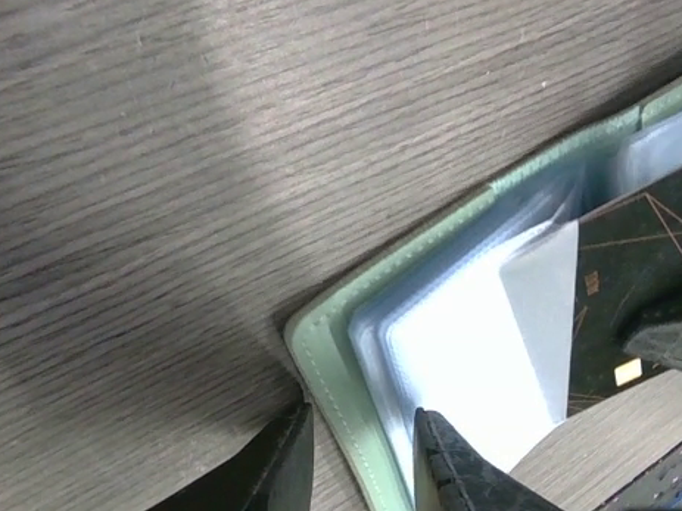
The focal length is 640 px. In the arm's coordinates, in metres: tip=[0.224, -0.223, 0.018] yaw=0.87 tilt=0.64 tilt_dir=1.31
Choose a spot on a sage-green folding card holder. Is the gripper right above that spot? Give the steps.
Sage-green folding card holder: at (320, 345)
Going straight down, the gripper lands at: (353, 414)
Gap right in the picture ≈ -0.007 m
Gap up in the picture ≈ 0.020 m
Picture right, in the arm's axes = (cos(yaw), sin(yaw)) = (cos(0.87), sin(0.87)) = (0.645, 0.764)
Picture up, in the arm's axes = (-sin(yaw), cos(yaw)) = (-0.764, 0.645)
Move = gap right × picture right + gap up × picture up = -0.007 × (0.645, 0.764) + 0.020 × (-0.764, 0.645) = (-0.020, 0.008) m
Target = tip + move = (0.224, -0.223) + (-0.020, 0.008) = (0.204, -0.215) m
Distance to move = √((-0.020)² + 0.008²) = 0.022 m
Lined up (within 0.02 m)? 0.022 ≥ 0.02, so no
